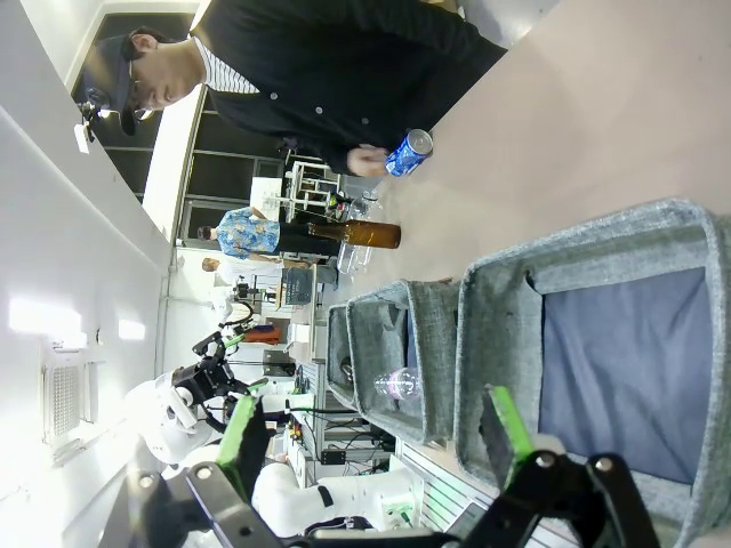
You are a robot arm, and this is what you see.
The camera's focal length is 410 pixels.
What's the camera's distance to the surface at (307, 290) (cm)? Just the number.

252.8

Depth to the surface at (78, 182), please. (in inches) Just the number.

104.2

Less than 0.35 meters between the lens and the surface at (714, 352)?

yes

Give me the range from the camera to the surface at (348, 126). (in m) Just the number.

0.823

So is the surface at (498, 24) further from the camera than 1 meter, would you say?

yes

